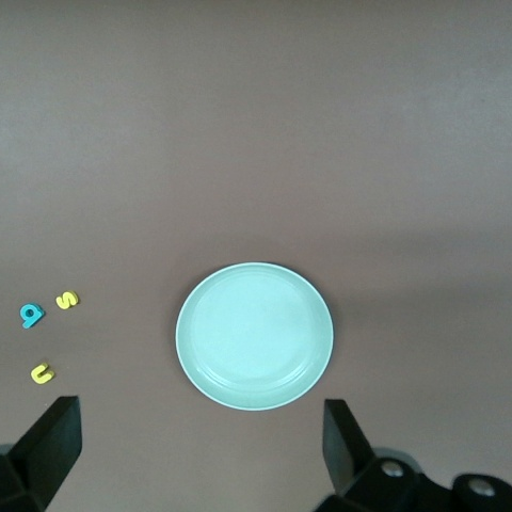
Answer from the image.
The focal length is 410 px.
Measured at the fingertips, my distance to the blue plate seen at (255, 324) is 14.8 in.
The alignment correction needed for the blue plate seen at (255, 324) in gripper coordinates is 1.7 in to the right and 2.8 in down.
